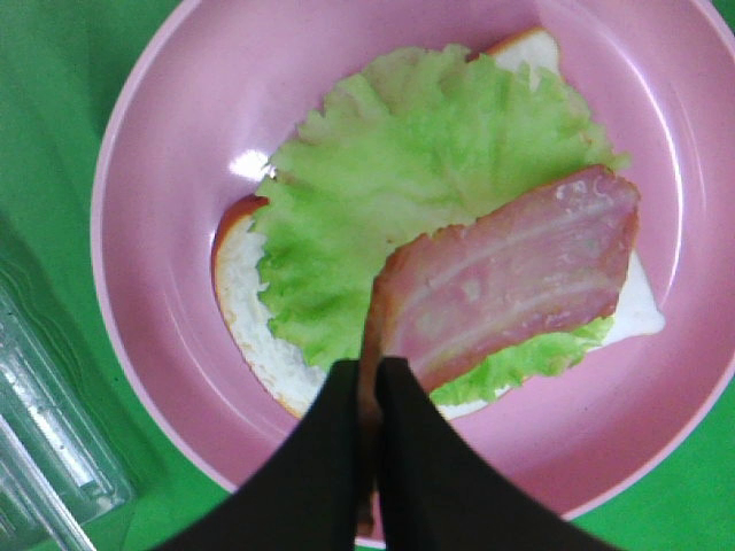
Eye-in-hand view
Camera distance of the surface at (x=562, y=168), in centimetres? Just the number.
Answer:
17.4
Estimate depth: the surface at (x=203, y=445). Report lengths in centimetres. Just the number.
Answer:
19.0
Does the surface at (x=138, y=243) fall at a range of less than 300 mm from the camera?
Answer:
Yes.
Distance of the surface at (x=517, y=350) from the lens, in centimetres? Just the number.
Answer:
18.8
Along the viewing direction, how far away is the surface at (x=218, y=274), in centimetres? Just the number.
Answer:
18.1
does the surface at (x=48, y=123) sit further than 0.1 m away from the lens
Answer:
Yes.
